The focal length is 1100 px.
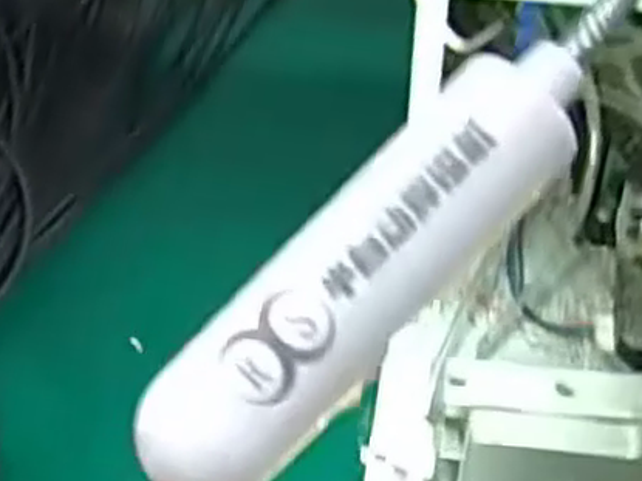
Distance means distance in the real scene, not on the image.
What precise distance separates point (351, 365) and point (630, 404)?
207 millimetres

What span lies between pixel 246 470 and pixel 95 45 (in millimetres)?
485

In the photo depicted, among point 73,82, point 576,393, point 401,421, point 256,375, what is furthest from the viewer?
point 73,82

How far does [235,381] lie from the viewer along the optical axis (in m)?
0.158

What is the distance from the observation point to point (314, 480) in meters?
0.435

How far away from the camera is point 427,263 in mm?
165

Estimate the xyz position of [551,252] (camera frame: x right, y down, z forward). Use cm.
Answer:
(10.6, 0.6, 50.9)

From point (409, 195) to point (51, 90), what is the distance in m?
0.437

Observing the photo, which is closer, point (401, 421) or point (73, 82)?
point (401, 421)

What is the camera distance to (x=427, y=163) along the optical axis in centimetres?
16.6

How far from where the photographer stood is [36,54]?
0.584m

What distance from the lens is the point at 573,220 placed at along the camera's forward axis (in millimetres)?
530

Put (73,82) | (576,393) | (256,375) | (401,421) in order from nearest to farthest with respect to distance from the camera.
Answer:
(256,375), (576,393), (401,421), (73,82)

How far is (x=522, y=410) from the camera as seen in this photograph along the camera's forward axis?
352 mm

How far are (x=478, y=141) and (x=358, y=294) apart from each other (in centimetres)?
3.0

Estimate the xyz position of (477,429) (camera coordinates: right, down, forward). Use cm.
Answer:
(5.0, 6.0, 34.9)

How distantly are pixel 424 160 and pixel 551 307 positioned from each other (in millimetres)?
342

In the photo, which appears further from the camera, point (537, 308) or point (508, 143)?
point (537, 308)

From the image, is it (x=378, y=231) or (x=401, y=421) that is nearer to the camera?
(x=378, y=231)

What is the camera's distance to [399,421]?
1.482 ft

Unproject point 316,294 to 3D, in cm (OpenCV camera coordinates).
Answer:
(-0.1, 0.8, 16.1)

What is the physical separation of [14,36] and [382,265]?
48.2 centimetres

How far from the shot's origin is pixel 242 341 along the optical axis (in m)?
0.160
